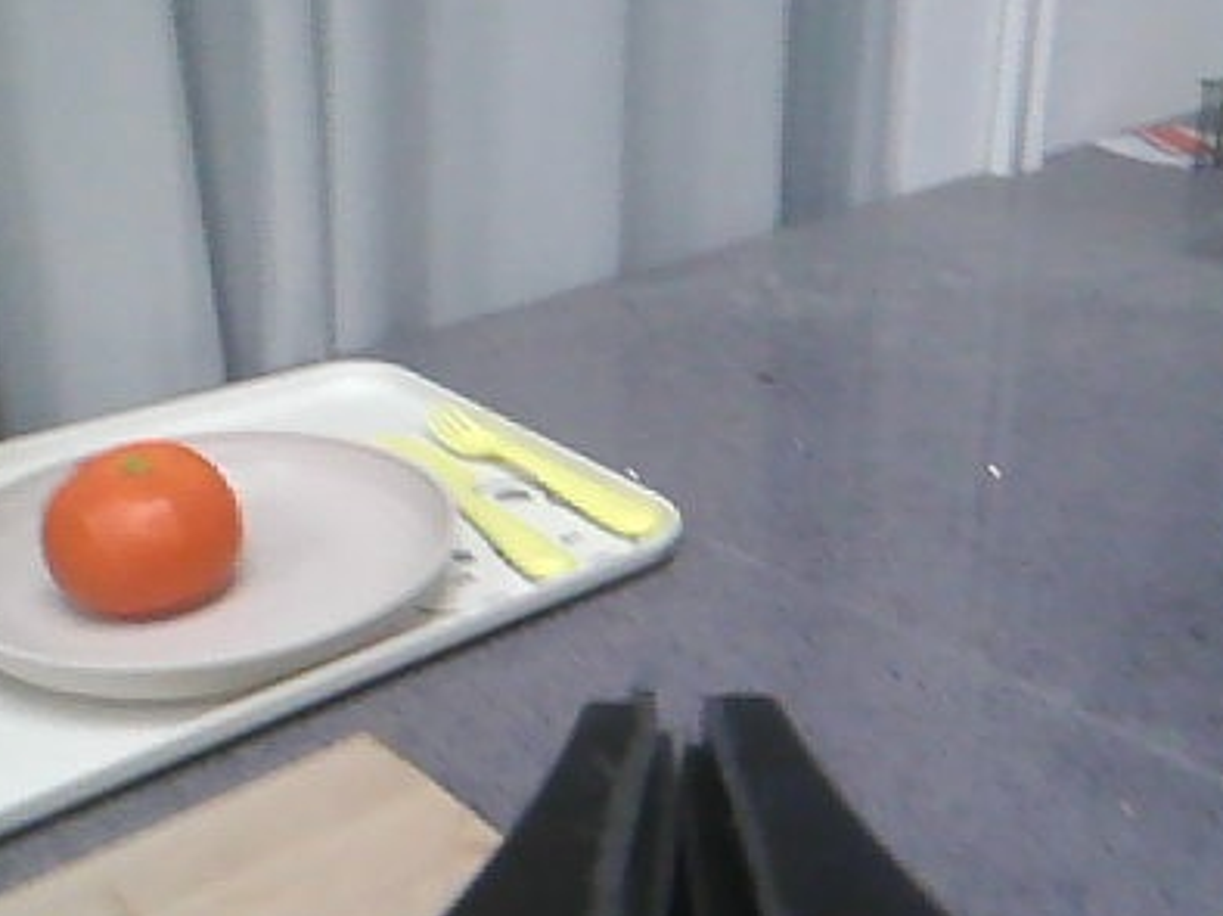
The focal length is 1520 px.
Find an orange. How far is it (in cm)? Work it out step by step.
Pixel: (147, 529)
Edges: (142, 442), (142, 619)
Size in pixels = 619 - 442 = 177 px
Real size ~ 6.7 cm
Depth = focal length * real size / size in pixels = 1520 * 6.7 / 177 = 57.5 cm
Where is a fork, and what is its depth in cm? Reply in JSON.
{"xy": [622, 510], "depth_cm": 66.8}
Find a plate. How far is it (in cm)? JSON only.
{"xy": [346, 520], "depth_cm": 67.1}
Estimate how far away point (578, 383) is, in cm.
83.9
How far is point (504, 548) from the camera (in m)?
0.641
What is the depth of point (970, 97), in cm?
127.0
